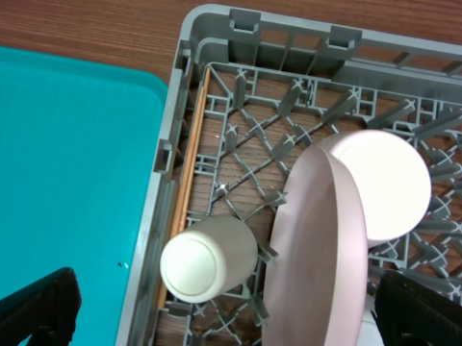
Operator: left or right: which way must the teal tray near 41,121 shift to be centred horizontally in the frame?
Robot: right
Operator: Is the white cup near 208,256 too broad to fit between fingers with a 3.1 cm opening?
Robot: Yep.
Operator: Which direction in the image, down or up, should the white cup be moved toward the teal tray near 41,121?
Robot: up
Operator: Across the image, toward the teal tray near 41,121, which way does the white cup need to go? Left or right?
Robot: left
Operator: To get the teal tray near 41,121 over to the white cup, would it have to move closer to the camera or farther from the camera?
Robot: closer
